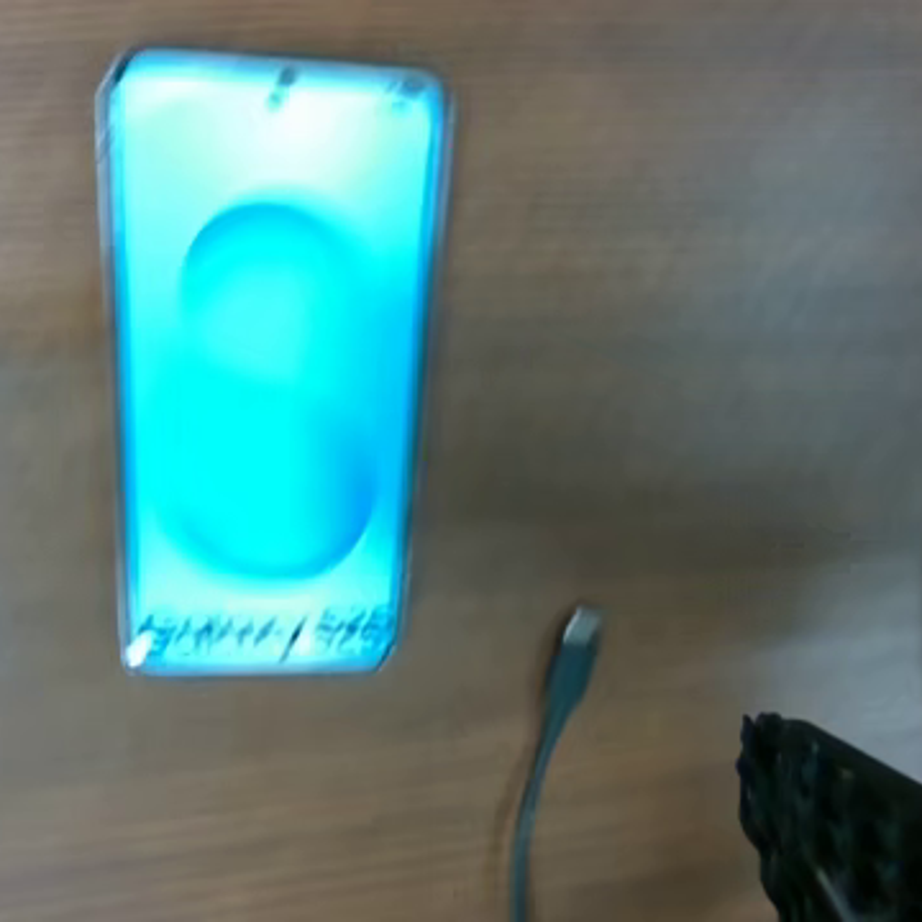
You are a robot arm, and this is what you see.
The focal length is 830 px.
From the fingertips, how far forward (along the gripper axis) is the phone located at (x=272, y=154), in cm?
about 11.4 cm
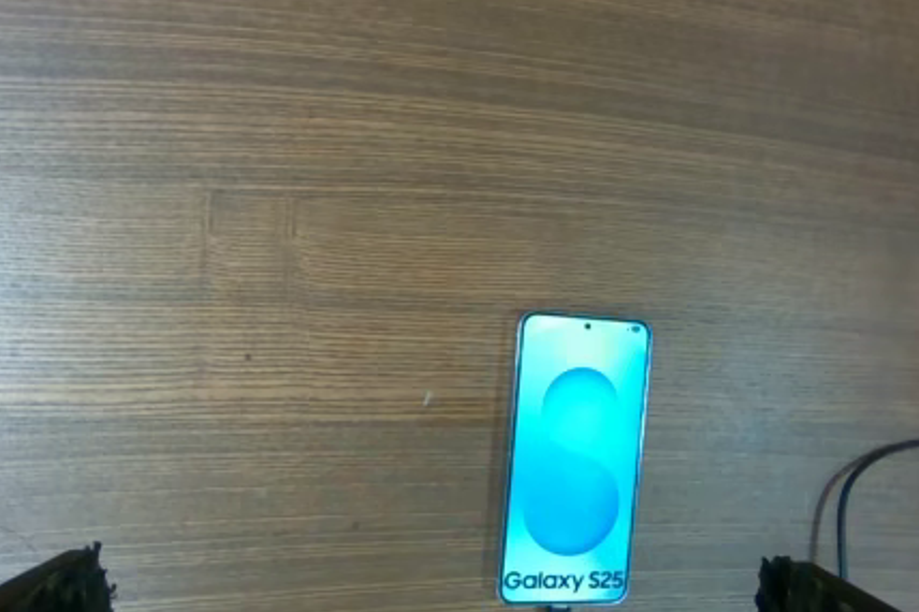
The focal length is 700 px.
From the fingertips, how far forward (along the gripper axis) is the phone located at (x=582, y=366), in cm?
about 23.7 cm
